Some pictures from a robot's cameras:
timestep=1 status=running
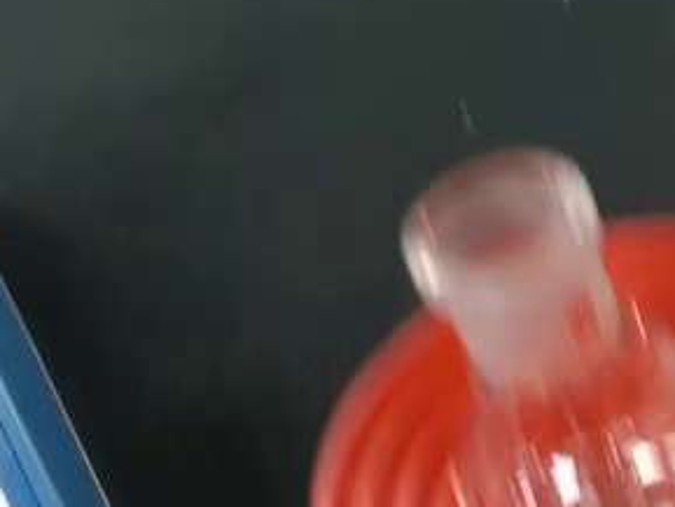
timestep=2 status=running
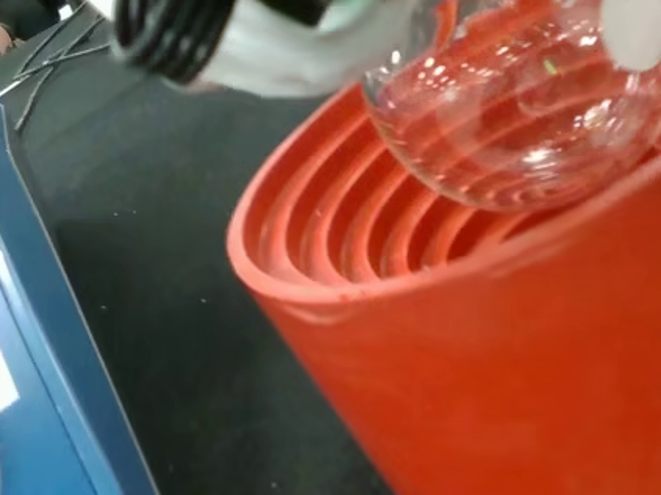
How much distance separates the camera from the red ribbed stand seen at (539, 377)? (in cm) 11.3 centimeters
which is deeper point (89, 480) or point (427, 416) point (89, 480)
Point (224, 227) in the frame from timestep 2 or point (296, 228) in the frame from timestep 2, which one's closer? point (296, 228) in the frame from timestep 2
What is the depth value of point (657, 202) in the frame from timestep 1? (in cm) 32.0 centimeters
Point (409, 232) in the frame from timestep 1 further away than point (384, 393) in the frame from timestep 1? yes
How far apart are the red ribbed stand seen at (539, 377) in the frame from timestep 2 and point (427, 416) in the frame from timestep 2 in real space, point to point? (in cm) 1.8 centimeters
